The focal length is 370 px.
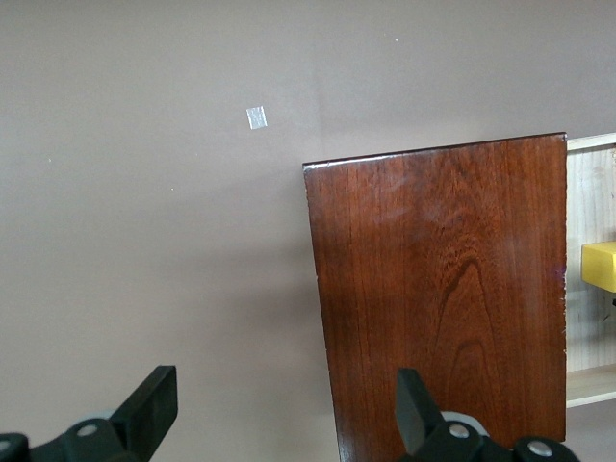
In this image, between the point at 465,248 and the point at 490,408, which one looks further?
the point at 490,408

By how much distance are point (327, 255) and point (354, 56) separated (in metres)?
0.326

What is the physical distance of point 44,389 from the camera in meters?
0.614

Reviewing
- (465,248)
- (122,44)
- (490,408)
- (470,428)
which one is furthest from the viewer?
(122,44)

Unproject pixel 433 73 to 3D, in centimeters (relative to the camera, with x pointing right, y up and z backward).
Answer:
(17.9, 23.6, -54.1)

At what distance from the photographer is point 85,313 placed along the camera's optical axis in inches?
23.33

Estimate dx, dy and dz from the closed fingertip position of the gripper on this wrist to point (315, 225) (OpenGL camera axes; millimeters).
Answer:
(14, 71, -200)

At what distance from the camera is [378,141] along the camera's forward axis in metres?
0.556

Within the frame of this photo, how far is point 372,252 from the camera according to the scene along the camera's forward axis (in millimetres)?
370

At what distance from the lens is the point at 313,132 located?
55.2cm

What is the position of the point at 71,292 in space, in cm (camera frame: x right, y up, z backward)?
(-37.9, -9.0, -58.6)

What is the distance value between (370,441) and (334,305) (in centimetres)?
16.4

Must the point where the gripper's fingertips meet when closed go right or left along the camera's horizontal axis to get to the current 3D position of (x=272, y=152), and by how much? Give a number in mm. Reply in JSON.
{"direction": "left", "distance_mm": 46}

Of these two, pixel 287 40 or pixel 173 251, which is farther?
pixel 173 251

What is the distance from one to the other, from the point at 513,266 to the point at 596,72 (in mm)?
387

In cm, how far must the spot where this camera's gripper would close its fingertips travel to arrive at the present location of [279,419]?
53.7

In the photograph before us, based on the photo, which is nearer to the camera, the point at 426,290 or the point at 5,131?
the point at 426,290

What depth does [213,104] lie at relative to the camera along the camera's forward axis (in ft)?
1.773

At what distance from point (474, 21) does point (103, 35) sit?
526mm

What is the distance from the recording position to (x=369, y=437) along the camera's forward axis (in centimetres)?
40.8

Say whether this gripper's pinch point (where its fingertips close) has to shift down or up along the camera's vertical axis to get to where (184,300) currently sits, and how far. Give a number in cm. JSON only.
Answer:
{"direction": "down", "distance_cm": 4.2}

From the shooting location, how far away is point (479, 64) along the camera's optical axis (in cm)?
54.0

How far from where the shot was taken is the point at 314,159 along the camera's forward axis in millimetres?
559

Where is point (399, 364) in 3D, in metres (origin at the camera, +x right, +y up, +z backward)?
(0.094, -0.137, -0.393)

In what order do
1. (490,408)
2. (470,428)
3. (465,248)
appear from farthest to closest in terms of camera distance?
(490,408) > (465,248) > (470,428)

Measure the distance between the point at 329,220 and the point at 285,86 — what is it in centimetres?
27.3

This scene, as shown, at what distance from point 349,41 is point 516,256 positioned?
36.9cm
